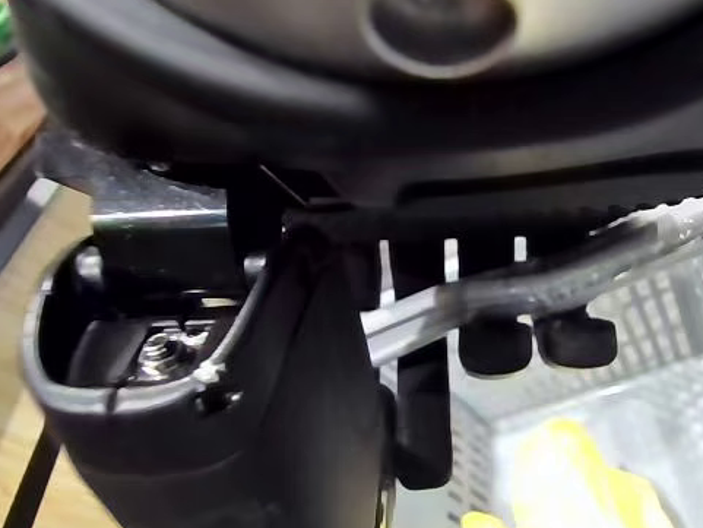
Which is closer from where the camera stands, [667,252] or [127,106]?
[127,106]

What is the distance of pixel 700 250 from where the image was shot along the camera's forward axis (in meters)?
0.092

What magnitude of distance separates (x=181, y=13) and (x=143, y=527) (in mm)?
57

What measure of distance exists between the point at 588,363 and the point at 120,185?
10.3 cm

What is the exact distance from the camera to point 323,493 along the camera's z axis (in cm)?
6.3

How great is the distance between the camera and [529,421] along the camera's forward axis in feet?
1.160

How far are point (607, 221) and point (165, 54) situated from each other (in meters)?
0.086

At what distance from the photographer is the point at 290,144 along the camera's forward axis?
5.3 cm

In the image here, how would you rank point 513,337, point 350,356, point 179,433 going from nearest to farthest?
point 179,433 < point 350,356 < point 513,337

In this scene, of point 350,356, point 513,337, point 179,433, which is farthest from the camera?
point 513,337

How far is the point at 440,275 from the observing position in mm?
111

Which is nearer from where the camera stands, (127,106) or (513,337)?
(127,106)

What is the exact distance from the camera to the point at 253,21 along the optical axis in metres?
0.045

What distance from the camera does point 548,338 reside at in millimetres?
104

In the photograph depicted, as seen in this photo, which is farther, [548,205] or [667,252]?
[667,252]

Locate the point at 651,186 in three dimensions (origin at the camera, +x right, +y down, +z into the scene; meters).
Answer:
(0.042, -0.011, 0.058)

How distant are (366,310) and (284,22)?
7.2cm

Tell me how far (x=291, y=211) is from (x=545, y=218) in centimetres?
4.7

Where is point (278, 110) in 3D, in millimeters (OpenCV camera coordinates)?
(-8, -16, 50)

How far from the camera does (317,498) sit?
61 millimetres

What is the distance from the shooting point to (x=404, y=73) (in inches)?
1.84

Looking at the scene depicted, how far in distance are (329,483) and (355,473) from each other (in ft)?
0.034

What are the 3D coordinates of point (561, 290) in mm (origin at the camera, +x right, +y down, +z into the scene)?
(48, 6, 95)
